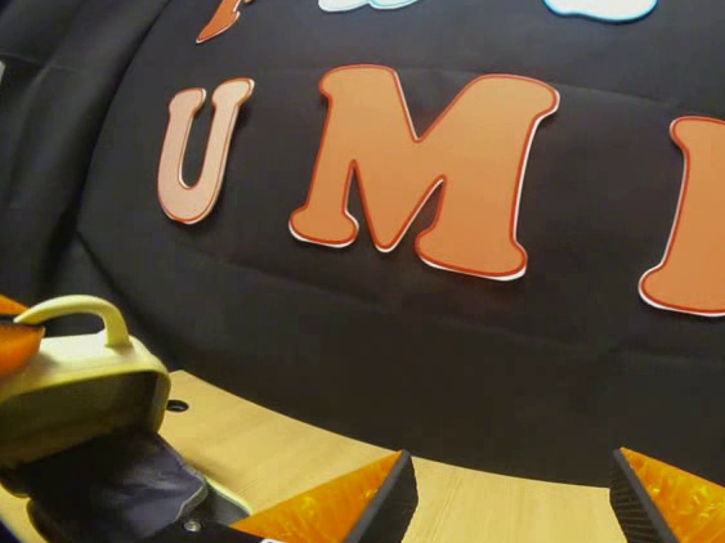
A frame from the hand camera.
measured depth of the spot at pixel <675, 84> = 15 inches.
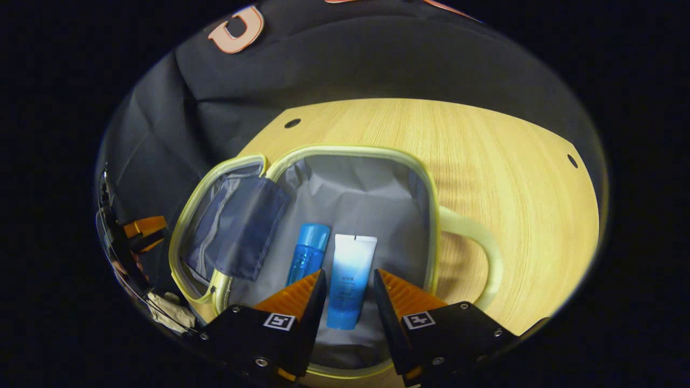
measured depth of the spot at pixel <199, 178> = 20 inches.
